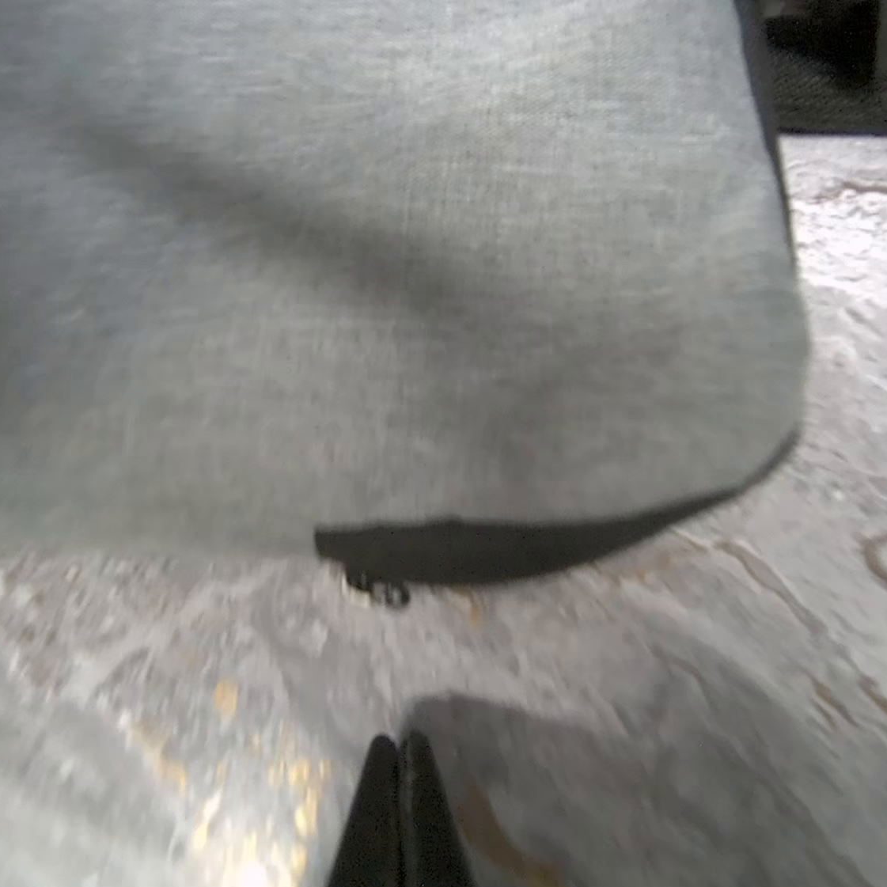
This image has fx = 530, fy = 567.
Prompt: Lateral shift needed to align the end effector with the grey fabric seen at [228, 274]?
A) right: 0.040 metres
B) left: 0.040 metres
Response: B) left: 0.040 metres

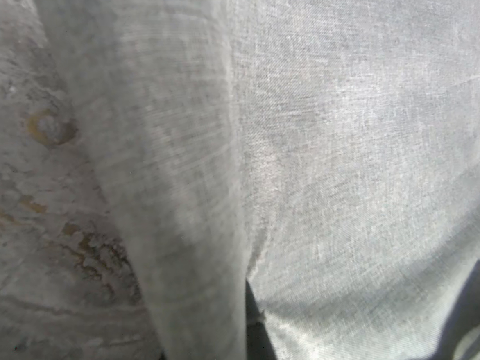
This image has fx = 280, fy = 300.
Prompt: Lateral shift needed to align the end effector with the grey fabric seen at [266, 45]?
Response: Right: 0.015 metres

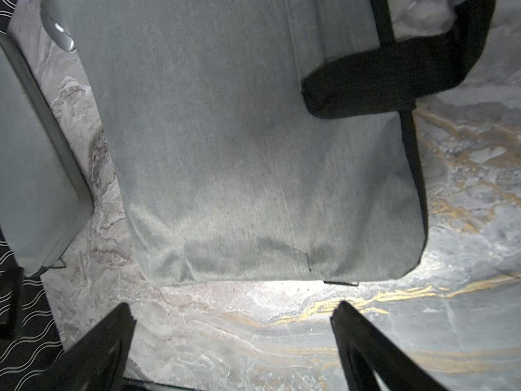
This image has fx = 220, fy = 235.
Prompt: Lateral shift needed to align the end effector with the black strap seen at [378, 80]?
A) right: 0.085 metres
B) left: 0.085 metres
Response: A) right: 0.085 metres

